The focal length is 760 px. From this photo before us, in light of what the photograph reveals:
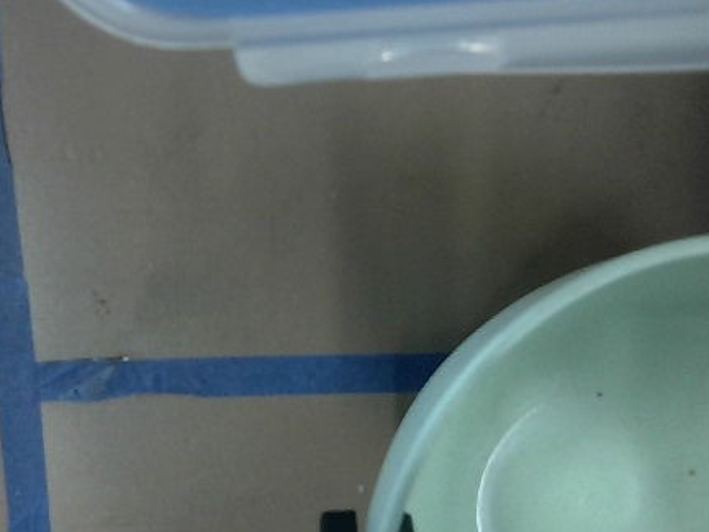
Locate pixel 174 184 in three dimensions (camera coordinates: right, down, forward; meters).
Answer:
(-0.040, -0.018, 0.167)

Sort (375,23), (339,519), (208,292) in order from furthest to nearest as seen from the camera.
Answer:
1. (208,292)
2. (339,519)
3. (375,23)

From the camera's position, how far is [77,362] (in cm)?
17.3

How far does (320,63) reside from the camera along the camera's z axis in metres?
0.096

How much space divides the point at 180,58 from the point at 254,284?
0.171ft

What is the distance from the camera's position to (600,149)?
0.177 meters

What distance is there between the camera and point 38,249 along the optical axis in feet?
0.546

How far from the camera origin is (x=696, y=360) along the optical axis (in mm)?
172

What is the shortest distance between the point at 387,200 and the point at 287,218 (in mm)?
23

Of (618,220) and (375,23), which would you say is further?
(618,220)

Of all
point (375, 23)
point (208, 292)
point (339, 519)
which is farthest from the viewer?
point (208, 292)

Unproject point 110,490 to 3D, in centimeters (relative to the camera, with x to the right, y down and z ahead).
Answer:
(-6.0, 5.5, 18.2)

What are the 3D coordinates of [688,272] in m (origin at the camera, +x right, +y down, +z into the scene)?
(0.066, 0.001, 0.155)

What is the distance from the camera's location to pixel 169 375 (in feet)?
0.580

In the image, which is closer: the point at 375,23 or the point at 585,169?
the point at 375,23

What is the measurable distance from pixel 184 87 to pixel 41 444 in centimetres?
9.1

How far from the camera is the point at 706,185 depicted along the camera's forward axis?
18.2cm

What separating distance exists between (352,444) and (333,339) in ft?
0.091

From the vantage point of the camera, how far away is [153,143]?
0.538 feet

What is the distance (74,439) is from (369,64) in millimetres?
125

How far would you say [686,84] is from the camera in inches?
6.92

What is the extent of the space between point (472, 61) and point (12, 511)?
0.153m

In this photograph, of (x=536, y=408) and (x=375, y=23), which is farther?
(x=536, y=408)
